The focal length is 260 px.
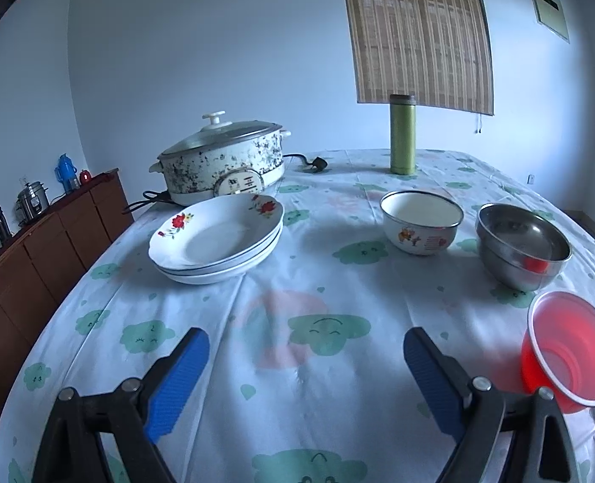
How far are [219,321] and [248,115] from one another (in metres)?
1.811

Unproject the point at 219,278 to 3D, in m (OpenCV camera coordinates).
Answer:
(-0.080, 0.037, 0.255)

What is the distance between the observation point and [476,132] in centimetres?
160.6

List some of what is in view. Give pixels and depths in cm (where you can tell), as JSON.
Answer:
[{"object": "green flask", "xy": [402, 135], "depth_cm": 50.5}, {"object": "steel bowl", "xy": [522, 245], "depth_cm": 22.3}, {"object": "speckled electric pot", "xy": [223, 165], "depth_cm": 44.2}, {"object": "white enamel bowl", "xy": [421, 224]}, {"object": "red plastic bowl", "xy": [571, 351]}, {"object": "brown cabinet", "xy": [37, 249]}]

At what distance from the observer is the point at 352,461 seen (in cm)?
11.2

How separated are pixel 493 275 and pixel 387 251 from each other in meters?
0.130

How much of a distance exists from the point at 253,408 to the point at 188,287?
0.170 m

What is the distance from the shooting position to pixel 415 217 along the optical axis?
333mm

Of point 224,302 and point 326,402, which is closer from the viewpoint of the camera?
point 326,402

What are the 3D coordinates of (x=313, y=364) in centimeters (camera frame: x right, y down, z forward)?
(1.2, 9.3, 18.1)

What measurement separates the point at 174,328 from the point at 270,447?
0.151 metres

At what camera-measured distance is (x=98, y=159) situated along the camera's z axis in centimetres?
190.0

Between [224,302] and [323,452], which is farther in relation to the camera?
[224,302]

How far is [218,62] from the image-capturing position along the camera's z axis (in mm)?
1494

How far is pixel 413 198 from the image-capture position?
327 millimetres

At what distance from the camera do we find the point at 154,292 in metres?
0.275

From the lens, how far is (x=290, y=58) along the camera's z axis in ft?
4.859

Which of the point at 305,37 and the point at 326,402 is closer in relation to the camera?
the point at 326,402
